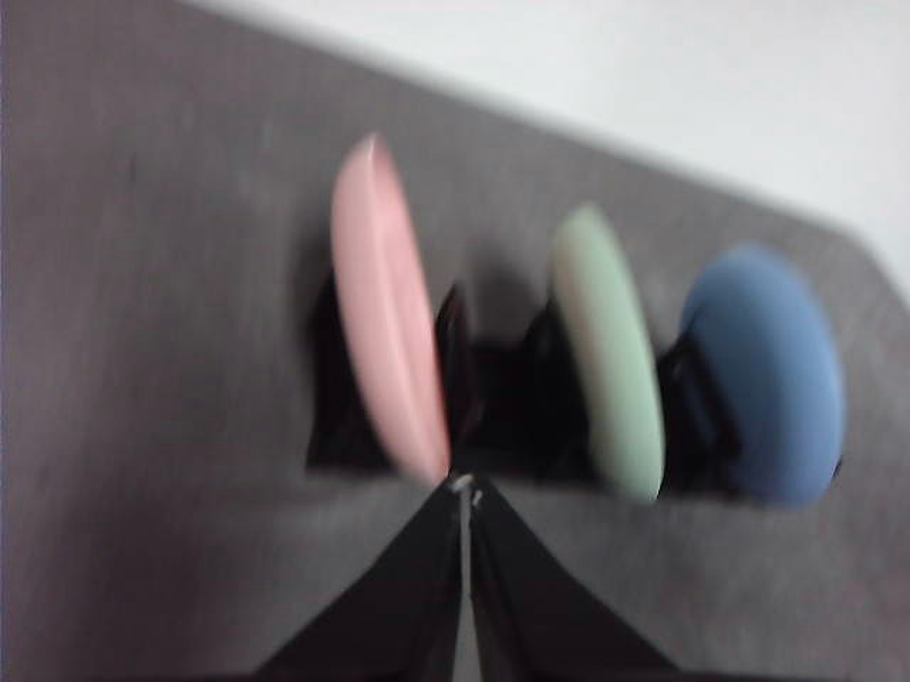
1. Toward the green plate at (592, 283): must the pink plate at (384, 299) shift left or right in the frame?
Right.
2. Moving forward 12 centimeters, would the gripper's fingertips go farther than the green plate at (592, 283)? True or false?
False.
